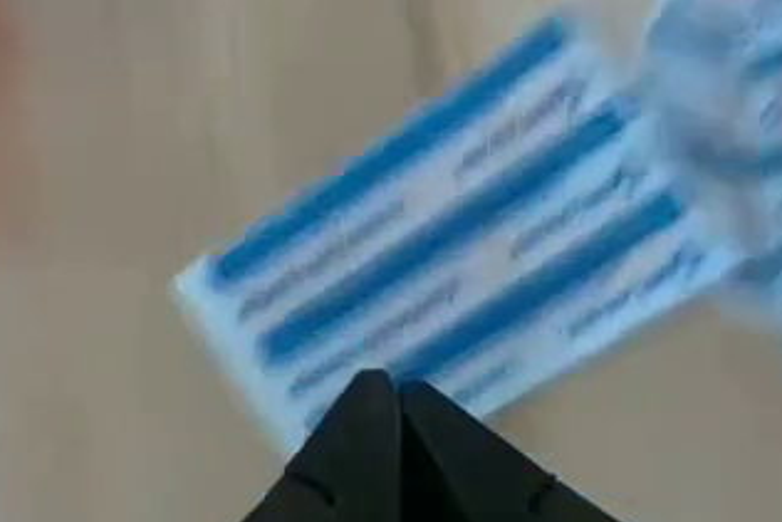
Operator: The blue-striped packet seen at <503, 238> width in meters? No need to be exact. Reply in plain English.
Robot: I'd put it at 0.05 m.
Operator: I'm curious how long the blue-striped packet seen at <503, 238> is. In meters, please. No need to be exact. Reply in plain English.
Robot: I'd say 0.09 m.
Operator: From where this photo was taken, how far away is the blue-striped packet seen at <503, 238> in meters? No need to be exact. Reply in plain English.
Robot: That's 0.15 m.
